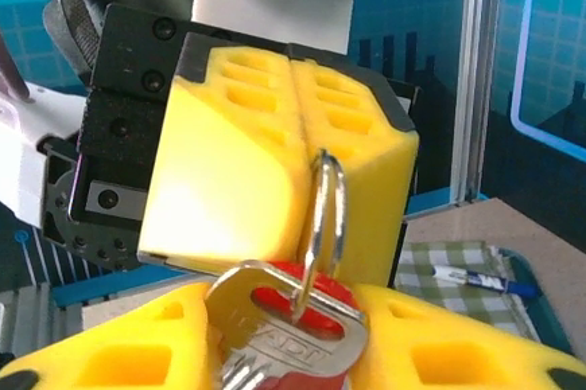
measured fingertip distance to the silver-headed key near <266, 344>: 1.2cm
